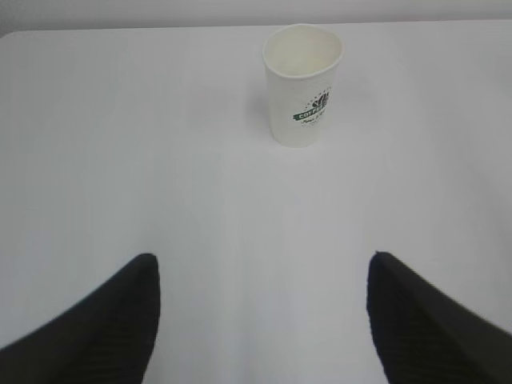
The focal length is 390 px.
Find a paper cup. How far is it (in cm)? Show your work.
Location: (302, 52)
Edges: (277, 141), (309, 25)
Apparent span = √((309 - 277)² + (141 - 25)²) = 120 px
Physical span ≈ 13.1 cm
Distance = focal length · physical span / apparent span = 390 · 13.1 / 120 = 42.6 cm
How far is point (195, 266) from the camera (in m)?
0.377
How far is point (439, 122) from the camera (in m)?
0.490
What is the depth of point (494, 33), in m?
0.606
